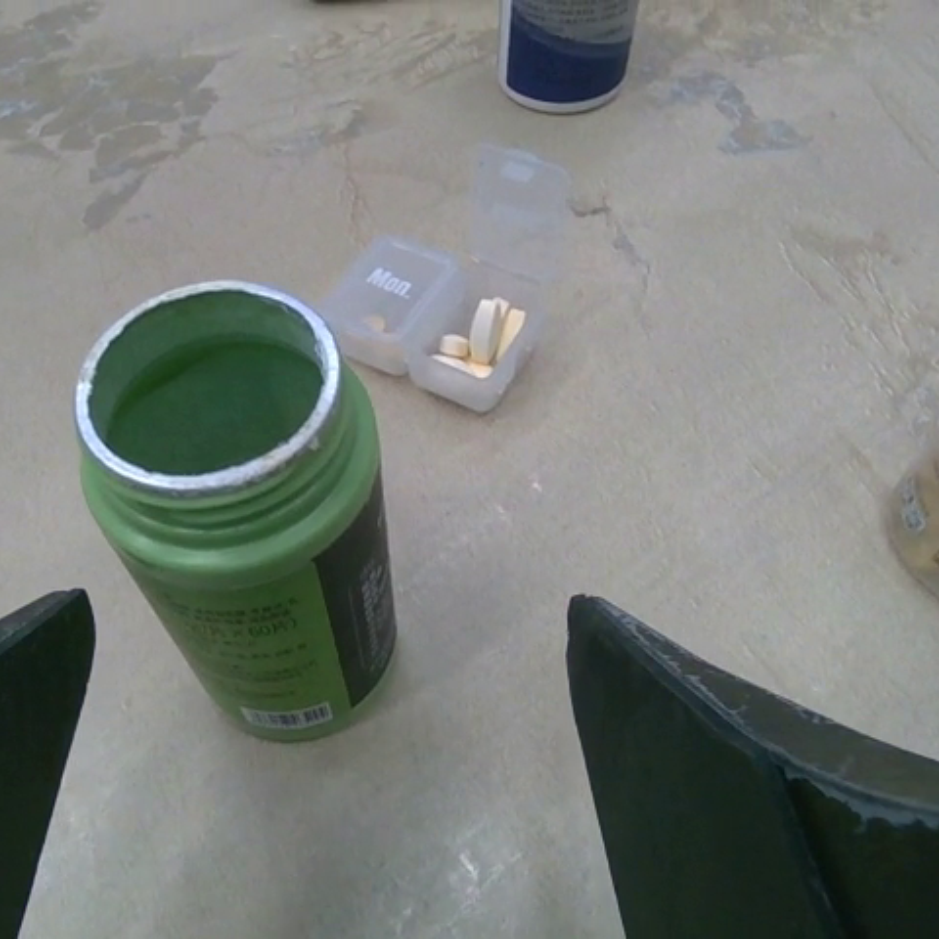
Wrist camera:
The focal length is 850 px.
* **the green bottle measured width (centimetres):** 5
